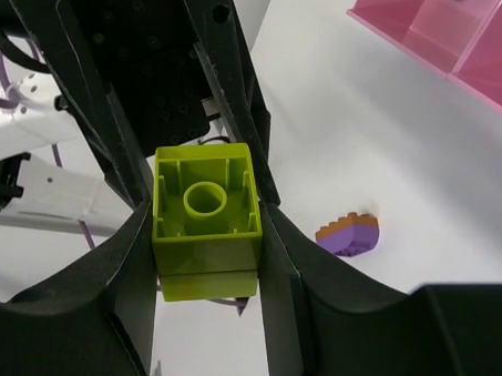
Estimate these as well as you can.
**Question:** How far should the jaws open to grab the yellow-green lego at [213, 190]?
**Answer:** Roughly 3.1cm.

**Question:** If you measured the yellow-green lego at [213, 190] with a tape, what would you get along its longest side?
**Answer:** Roughly 5.0cm.

